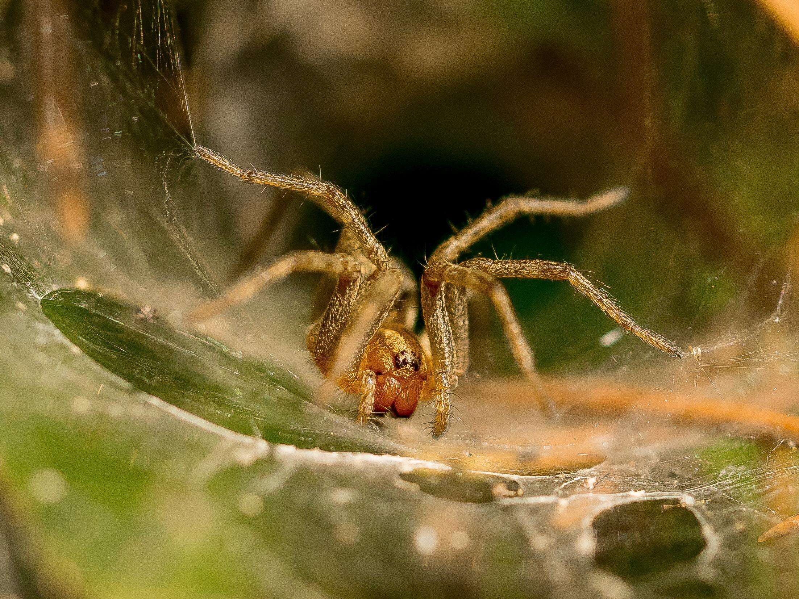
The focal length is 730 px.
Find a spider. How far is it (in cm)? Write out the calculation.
Position in the image: (389, 298)
Opposite edges: (193, 310), (685, 354)
Size in pixels = √((685 − 193)² + (354 − 310)²) = 494 px
Actual size ≈ 2.7 cm
Distance = focal length × actual size ÷ size in pixels = 730 × 2.7 ÷ 494 = 4.0 cm
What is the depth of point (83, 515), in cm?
2.4
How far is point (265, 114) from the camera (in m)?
0.050
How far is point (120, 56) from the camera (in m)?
0.039
